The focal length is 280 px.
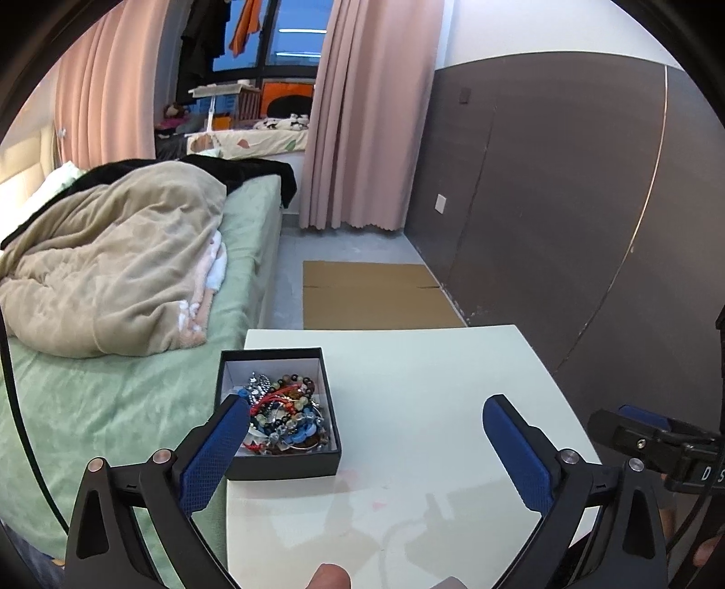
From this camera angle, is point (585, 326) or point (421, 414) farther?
point (585, 326)

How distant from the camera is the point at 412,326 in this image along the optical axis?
3.648 ft

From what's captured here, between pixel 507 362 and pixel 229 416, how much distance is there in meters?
0.395

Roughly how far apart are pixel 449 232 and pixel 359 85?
97.1 centimetres

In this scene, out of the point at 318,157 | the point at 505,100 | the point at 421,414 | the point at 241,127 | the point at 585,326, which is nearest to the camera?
the point at 421,414

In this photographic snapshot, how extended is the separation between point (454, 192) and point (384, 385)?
1.194 metres

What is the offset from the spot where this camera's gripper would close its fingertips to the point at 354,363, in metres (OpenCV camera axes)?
(-0.013, 0.026, 0.218)

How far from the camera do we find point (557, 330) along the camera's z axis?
68.2 centimetres

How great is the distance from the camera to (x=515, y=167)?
31.24 inches

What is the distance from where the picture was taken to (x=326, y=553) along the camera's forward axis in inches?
6.60

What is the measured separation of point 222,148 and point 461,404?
1753mm

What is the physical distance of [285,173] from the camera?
46.01 inches

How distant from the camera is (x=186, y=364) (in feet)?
0.981

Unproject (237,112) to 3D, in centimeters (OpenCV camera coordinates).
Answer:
(-103.7, -164.7, 164.9)

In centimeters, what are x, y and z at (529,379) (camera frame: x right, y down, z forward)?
(24.2, 9.5, 35.3)

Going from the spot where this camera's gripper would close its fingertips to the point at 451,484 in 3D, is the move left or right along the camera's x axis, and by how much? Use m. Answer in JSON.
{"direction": "right", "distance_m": 0.087}

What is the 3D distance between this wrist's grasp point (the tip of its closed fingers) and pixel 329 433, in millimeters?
128

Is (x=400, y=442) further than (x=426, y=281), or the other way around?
(x=426, y=281)

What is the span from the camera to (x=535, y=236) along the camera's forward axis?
75.2cm

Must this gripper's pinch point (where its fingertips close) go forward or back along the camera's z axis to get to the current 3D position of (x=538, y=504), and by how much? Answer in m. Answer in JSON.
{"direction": "back", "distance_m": 0.075}

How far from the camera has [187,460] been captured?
6.0cm

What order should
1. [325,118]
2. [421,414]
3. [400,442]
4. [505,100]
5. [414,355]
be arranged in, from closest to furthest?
1. [400,442]
2. [421,414]
3. [414,355]
4. [505,100]
5. [325,118]

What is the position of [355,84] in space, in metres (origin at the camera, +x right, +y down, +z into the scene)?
(-0.047, -1.250, 1.134)

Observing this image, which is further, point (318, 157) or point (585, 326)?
point (318, 157)

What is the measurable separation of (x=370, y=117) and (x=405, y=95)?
251 mm

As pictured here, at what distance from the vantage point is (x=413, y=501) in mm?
217

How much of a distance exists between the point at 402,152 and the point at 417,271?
72.1 centimetres
